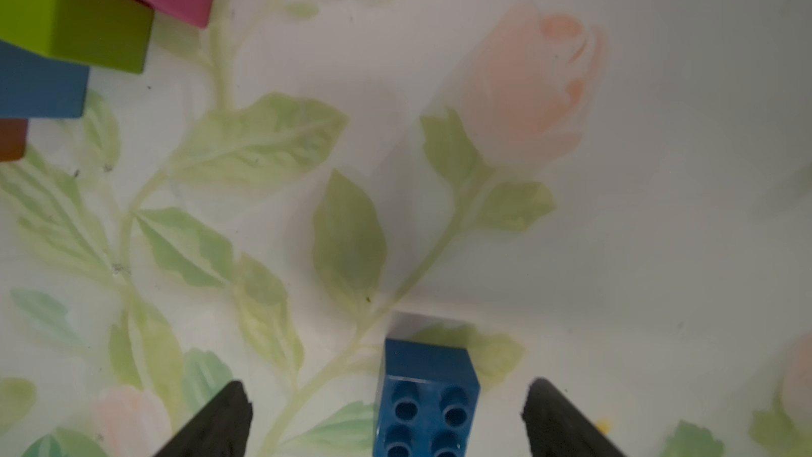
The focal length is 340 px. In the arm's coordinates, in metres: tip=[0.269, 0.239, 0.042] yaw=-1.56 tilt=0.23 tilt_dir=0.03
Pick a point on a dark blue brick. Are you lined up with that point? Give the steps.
Dark blue brick: at (425, 401)
Spot straight below the gripper: (389, 320)
Error right in the picture ≈ 0.012 m
Error up in the picture ≈ -0.016 m
Picture right, in the arm's axes = (cos(yaw), sin(yaw)) = (cos(-1.56), sin(-1.56)) = (0.011, -1.000)
Picture up, in the arm's axes = (-sin(yaw), cos(yaw)) = (1.000, 0.011)
Move = error right × picture right + error up × picture up = 0.012 × (0.011, -1.000) + (-0.016) × (1.000, 0.011) = (-0.016, -0.012) m
Target = tip + move = (0.269, 0.239) + (-0.016, -0.012) = (0.253, 0.227) m
Length of the move = √((-0.016)² + (-0.012)²) = 0.02000 m
Lined up (within 0.02 m)? 0.02000 ≥ 0.02, so no
